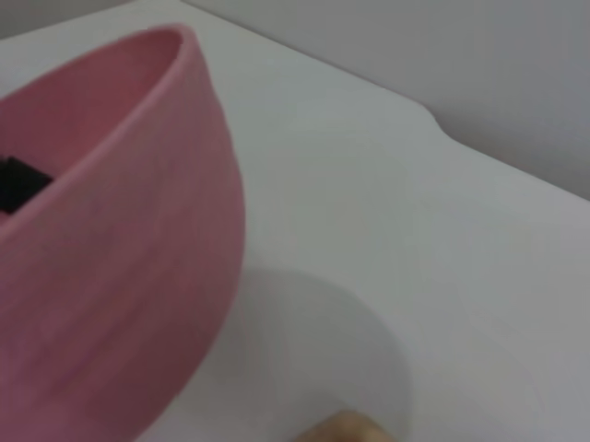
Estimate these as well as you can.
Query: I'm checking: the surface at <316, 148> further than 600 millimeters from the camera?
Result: No.
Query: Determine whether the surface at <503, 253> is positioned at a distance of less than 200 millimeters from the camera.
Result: No.
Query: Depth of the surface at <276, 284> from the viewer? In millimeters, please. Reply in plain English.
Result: In camera coordinates, the surface at <276, 284> has a depth of 281 millimeters.
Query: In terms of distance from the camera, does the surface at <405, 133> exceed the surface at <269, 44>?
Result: No.
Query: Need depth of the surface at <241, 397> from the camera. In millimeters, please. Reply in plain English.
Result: From where the picture was taken, the surface at <241, 397> is about 232 millimeters away.
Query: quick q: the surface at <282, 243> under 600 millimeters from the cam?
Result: Yes.
